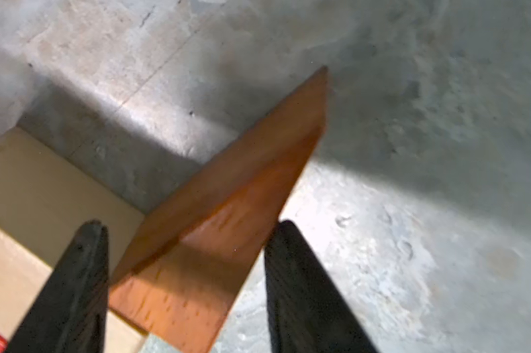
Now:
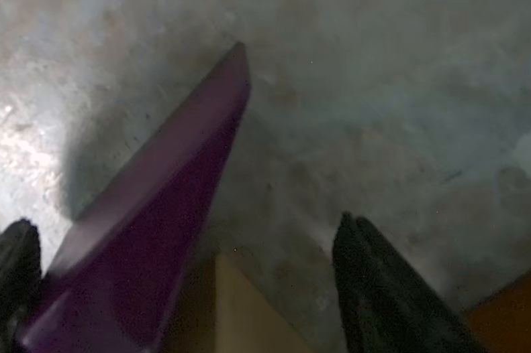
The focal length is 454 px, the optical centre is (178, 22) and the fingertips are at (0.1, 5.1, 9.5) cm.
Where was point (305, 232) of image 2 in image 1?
[67, 95]
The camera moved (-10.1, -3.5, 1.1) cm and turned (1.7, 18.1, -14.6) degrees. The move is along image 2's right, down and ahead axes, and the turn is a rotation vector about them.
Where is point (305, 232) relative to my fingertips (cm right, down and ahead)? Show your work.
Same point in image 1: (67, 95)
Lens distortion: small
With the camera's turn undone = (67, 95) rotated by (-1.7, -18.1, 14.6) degrees = (-124, 66)
Shift in x = -124 - 305 = -429 px
Pixels from centre = -124 - 178 = -302 px
Depth = (focal length · move right - pixels from centre · move ahead) / shift = (454 · (-10.1) - (-302) · 1.1) / (-429) = (-4585.4 - (-332.2)) / (-429) = -4253.2 / (-429) = 9.9 cm
Right of the camera ≈ 2.8 cm
Down from the camera ≈ 4.3 cm
Offset = (right, down, depth) - fingertips = (2.8, 4.3, 9.9) - (0.1, 5.1, 9.5) = (2.7, -0.8, 0.4) cm
Would the fingertips close on that exact spot? maybe
